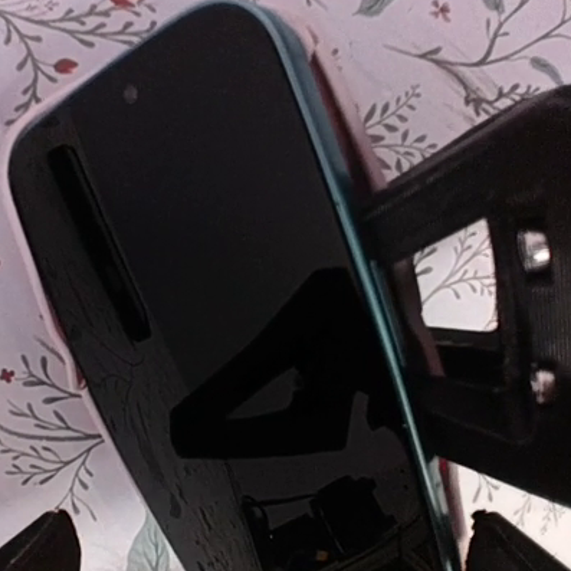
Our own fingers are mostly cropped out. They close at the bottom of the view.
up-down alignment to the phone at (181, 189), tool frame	7.0 cm up.
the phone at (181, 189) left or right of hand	Left.
